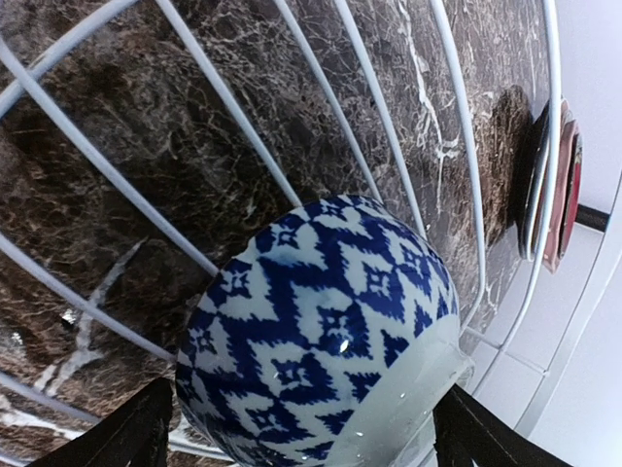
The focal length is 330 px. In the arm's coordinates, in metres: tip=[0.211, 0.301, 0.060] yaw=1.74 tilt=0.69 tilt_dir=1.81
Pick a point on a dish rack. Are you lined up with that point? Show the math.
Dish rack: at (16, 253)
Spot straight below the gripper: (303, 403)
Offset right in the picture ≈ -0.065 m
Offset up in the picture ≈ 0.053 m
Picture right, in the arm's axes = (cos(yaw), sin(yaw)) = (cos(1.74), sin(1.74)) = (-0.168, 0.986)
Picture up, in the arm's axes = (-sin(yaw), cos(yaw)) = (-0.986, -0.168)
Move = offset right · picture right + offset up · picture up = -0.065 · (-0.168, 0.986) + 0.053 · (-0.986, -0.168) = (-0.041, -0.073) m
Target = tip + move = (0.211, 0.301) + (-0.041, -0.073) = (0.170, 0.228) m
Distance to move = √((-0.041)² + (-0.073)²) = 0.084 m
Lined up (within 0.02 m)? 0.084 ≥ 0.02, so no
